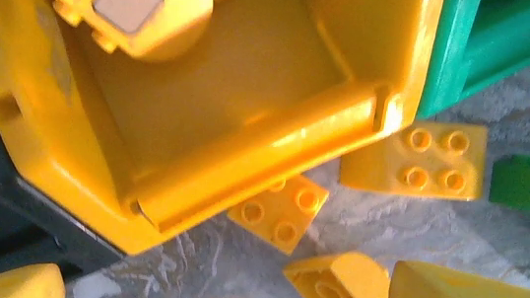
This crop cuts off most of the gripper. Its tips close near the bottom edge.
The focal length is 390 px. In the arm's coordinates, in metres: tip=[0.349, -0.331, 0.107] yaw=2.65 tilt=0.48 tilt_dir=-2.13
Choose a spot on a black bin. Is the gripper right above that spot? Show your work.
Black bin: at (47, 223)
Where the gripper would land: (218, 222)
Error right in the image ~ -0.051 m
Error up in the image ~ 0.011 m
Image right, in the arm's axes = (cos(yaw), sin(yaw)) = (cos(2.65), sin(2.65)) = (-0.882, 0.472)
Image up, in the arm's axes = (-sin(yaw), cos(yaw)) = (-0.472, -0.882)
Move = error right * image right + error up * image up = -0.051 * (-0.882, 0.472) + 0.011 * (-0.472, -0.882) = (0.040, -0.034) m
Goal = tip + move = (0.349, -0.331) + (0.040, -0.034) = (0.389, -0.365) m
Length of the move = sqrt(0.040**2 + (-0.034)**2) = 0.052 m
Lined up (within 0.02 m)? 0.052 >= 0.02, so no
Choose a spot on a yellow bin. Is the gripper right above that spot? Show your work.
Yellow bin: at (255, 161)
Where the gripper would land: (218, 222)
Error right in the image ~ 0.013 m
Error up in the image ~ 0.029 m
Image right, in the arm's axes = (cos(yaw), sin(yaw)) = (cos(2.65), sin(2.65)) = (-0.882, 0.472)
Image up, in the arm's axes = (-sin(yaw), cos(yaw)) = (-0.472, -0.882)
Move = error right * image right + error up * image up = 0.013 * (-0.882, 0.472) + 0.029 * (-0.472, -0.882) = (-0.025, -0.019) m
Goal = tip + move = (0.349, -0.331) + (-0.025, -0.019) = (0.324, -0.350) m
Length of the move = sqrt((-0.025)**2 + (-0.019)**2) = 0.031 m
Lined up (within 0.02 m)? 0.031 >= 0.02, so no
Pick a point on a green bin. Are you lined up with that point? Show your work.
Green bin: at (465, 11)
Where the gripper would land: (218, 222)
Error right in the image ~ 0.070 m
Error up in the image ~ 0.071 m
Image right, in the arm's axes = (cos(yaw), sin(yaw)) = (cos(2.65), sin(2.65)) = (-0.882, 0.472)
Image up, in the arm's axes = (-sin(yaw), cos(yaw)) = (-0.472, -0.882)
Move = error right * image right + error up * image up = 0.070 * (-0.882, 0.472) + 0.071 * (-0.472, -0.882) = (-0.095, -0.030) m
Goal = tip + move = (0.349, -0.331) + (-0.095, -0.030) = (0.254, -0.361) m
Length of the move = sqrt((-0.095)**2 + (-0.030)**2) = 0.100 m
Lined up (within 0.02 m)? 0.100 >= 0.02, so no
